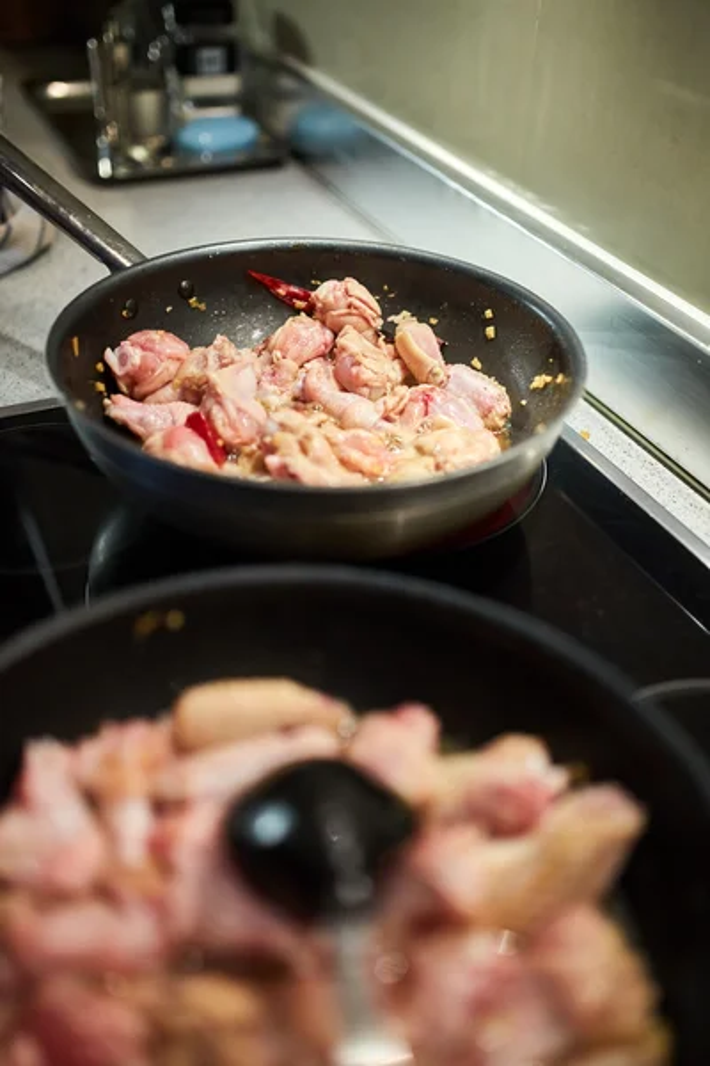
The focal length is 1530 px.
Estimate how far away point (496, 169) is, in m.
1.03
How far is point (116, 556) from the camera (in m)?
0.74
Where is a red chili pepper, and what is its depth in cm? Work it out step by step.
Location: (284, 290)
Opposite edges: (249, 270), (309, 304)
Apparent size = sqrt((309 - 249)^2 + (304 - 270)^2) = 69 px
Physical size ≈ 3.9 cm
Depth = focal length * physical size / apparent size = 1530 * 3.9 / 69 = 86.5 cm
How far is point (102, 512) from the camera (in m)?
0.77
